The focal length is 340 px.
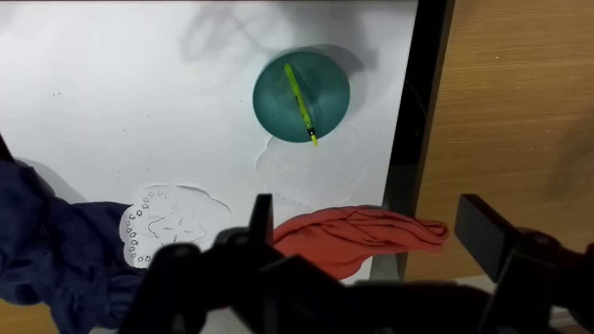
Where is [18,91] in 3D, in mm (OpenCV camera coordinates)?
(-473, -130, 574)

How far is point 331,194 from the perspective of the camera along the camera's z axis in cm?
80.4

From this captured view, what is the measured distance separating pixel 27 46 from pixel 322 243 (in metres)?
0.683

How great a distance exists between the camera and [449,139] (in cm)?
75.9

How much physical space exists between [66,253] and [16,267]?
0.268 feet

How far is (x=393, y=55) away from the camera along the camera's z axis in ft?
2.106

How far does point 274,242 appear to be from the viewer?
2.691ft

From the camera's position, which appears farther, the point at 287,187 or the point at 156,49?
the point at 287,187

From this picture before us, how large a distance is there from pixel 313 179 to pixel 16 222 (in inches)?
22.21

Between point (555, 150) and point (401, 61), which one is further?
point (555, 150)

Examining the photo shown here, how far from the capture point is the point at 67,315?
2.423ft

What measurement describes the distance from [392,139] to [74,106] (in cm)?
62.0

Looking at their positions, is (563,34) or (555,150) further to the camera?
(555,150)

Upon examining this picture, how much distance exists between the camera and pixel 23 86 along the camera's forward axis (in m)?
0.570

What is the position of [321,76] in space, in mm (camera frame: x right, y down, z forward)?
(40, -172, 635)

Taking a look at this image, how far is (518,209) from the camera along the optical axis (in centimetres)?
91.3

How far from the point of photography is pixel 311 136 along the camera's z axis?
2.164 feet

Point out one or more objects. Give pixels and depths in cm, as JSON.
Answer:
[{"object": "green bowl", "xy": [272, 105], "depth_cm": 65.0}]
